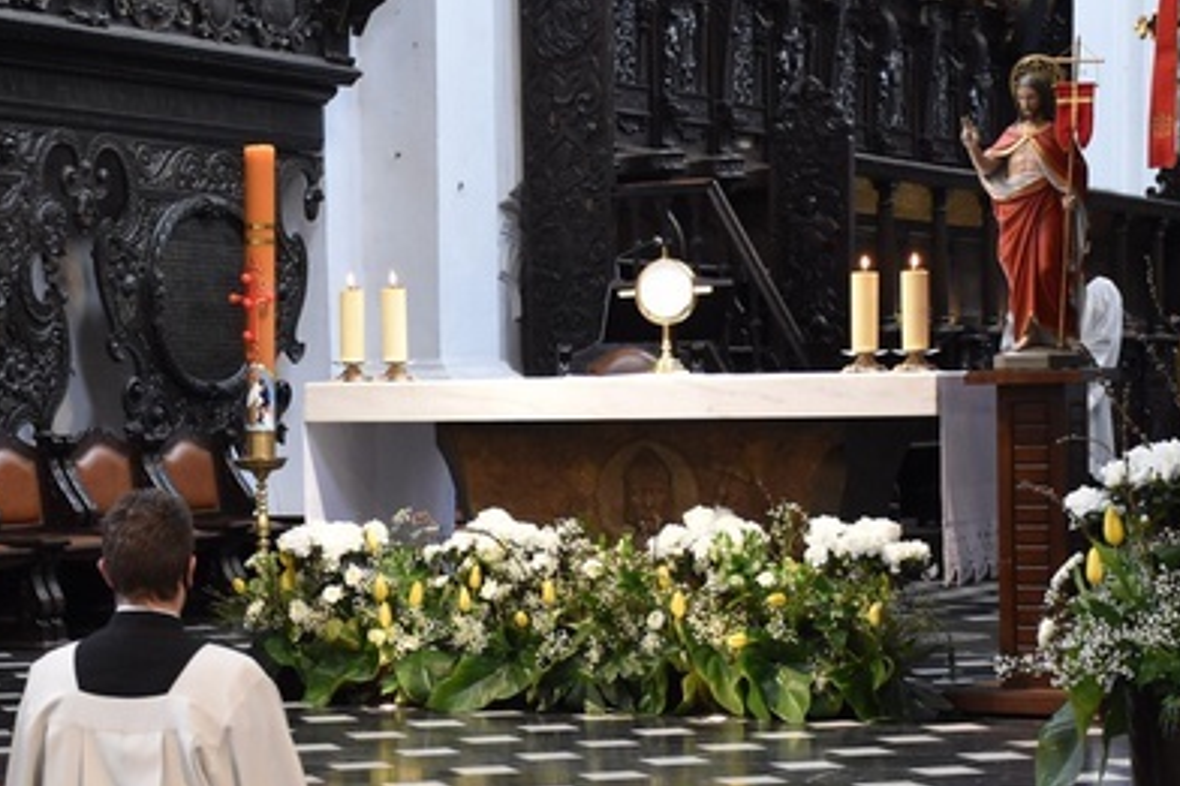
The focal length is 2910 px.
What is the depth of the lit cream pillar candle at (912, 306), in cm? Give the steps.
Opposite edges: (915, 252), (914, 360)
Actual size ≈ 39.8 cm
Size in the image = √((915 − 914)² + (360 − 252)²) = 108 px
Distance = focal length × actual size / size in the image = 2910 × 39.8 / 108 = 1072.4 cm
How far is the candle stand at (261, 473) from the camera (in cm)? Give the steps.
Opposite edges: (260, 431), (260, 550)
Actual size ≈ 37.9 cm
Size in the image = 550 − 431 = 119 px
Distance = focal length × actual size / size in the image = 2910 × 37.9 / 119 = 926.8 cm
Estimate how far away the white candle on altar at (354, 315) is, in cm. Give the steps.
Opposite edges: (352, 274), (352, 367)
Actual size ≈ 35.3 cm
Size in the image = 367 − 274 = 93 px
Distance = focal length × actual size / size in the image = 2910 × 35.3 / 93 = 1104.5 cm
